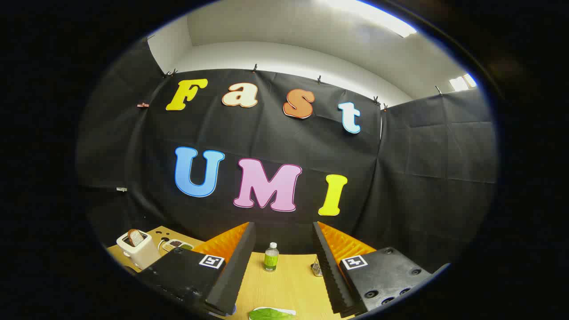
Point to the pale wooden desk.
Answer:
(284, 284)

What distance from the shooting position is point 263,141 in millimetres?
849

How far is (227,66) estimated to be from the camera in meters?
1.05

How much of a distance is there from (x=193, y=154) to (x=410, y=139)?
1.42 m

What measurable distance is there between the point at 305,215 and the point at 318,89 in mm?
1114

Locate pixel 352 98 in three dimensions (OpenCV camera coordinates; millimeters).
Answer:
(572, -680, 1075)

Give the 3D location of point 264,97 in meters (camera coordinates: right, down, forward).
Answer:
(-0.167, -0.560, 0.924)

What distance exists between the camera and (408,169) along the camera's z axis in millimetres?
690

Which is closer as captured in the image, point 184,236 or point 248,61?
point 184,236

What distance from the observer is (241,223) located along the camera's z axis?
0.76 metres

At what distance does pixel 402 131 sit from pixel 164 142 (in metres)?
1.71

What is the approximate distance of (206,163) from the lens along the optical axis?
0.77m

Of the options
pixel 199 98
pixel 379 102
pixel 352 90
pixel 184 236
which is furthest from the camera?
pixel 352 90

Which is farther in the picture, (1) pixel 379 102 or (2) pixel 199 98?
(1) pixel 379 102

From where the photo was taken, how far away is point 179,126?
0.77 m

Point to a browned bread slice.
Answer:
(135, 237)

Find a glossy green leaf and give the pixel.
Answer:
[266,314]

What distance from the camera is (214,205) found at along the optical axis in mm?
747

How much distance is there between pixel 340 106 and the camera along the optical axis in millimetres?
1024

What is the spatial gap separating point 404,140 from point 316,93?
2.633 ft
